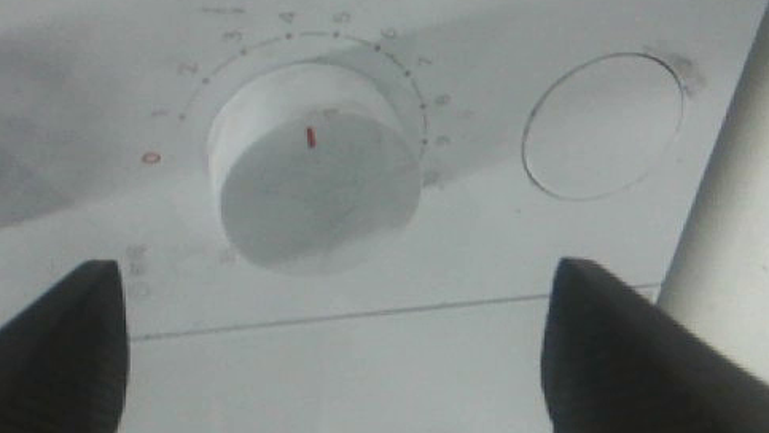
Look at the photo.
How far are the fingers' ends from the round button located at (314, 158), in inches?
1.0 in

